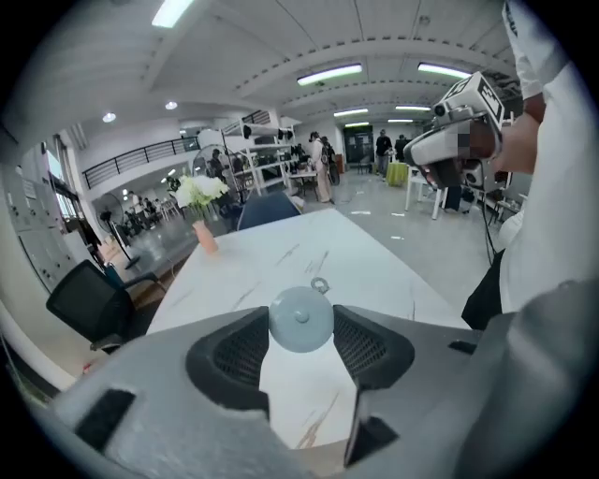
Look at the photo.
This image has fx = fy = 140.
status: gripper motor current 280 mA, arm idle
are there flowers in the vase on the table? Yes, there are pale flowers in it.
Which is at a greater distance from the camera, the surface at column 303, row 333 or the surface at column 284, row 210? The surface at column 284, row 210.
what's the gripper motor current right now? The gripper motor current is 280 mA.
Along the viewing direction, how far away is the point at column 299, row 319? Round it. 0.09 m.
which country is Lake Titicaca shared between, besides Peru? Lake Titicaca is shared between Peru and Bolivia.
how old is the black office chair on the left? Can't tell from a photo
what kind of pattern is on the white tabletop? Marble-like veins
